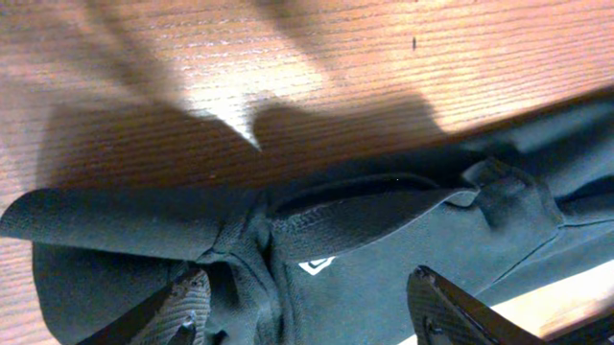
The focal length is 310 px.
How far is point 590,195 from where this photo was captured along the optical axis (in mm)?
218

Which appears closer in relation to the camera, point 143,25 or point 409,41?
point 143,25

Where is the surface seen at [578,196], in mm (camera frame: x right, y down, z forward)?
(189, 17, 216)

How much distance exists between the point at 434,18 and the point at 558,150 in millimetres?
129

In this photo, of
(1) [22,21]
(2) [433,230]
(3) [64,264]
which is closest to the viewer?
(1) [22,21]

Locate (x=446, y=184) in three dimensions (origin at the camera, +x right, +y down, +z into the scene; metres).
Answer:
(0.080, 0.006, 0.181)

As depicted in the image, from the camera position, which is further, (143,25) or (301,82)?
(301,82)

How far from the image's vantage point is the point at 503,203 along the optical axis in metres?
0.173

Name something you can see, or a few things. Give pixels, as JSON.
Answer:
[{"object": "tiny white logo", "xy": [317, 265]}]

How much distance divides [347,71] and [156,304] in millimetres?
122

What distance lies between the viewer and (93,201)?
116 mm

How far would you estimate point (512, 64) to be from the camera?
17.3 cm

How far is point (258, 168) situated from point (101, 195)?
0.067 meters

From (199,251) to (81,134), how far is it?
0.228 ft

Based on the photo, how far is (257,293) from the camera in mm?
130

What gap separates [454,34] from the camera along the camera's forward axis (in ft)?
0.508

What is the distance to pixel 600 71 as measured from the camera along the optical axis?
0.637ft

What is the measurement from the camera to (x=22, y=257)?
0.142 metres
